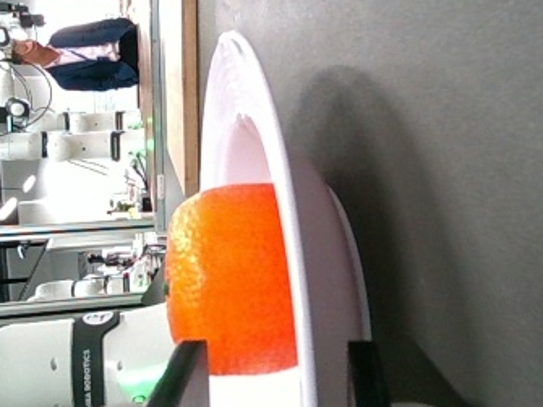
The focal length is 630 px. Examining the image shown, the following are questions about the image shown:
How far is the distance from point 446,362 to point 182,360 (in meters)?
0.06

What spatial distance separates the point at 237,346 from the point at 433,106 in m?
0.09

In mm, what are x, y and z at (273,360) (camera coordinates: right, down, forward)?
(1, 49, 200)

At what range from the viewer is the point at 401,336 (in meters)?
0.17

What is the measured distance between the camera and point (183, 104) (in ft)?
2.19

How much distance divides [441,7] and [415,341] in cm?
8.5

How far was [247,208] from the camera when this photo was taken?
20.1 cm

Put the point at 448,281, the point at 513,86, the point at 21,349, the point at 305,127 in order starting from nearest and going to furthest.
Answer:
the point at 513,86 → the point at 448,281 → the point at 305,127 → the point at 21,349

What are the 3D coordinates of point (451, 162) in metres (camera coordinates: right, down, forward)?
(0.041, -0.009, 0.141)

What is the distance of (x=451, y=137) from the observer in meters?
0.14

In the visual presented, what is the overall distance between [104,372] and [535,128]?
723mm

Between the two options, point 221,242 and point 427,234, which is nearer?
point 427,234

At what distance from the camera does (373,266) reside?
19.1cm

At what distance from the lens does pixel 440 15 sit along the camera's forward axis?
14.1 cm

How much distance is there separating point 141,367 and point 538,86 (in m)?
0.71

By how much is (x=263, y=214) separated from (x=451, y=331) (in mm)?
74

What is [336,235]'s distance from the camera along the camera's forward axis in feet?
0.57

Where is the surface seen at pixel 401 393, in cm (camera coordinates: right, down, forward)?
(3.6, 5.3, 17.7)

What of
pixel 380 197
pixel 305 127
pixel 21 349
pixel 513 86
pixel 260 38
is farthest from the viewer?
pixel 21 349

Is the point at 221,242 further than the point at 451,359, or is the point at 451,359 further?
the point at 221,242

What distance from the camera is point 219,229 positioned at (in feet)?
0.64

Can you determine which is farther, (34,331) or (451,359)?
(34,331)

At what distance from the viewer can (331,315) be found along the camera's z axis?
157 millimetres
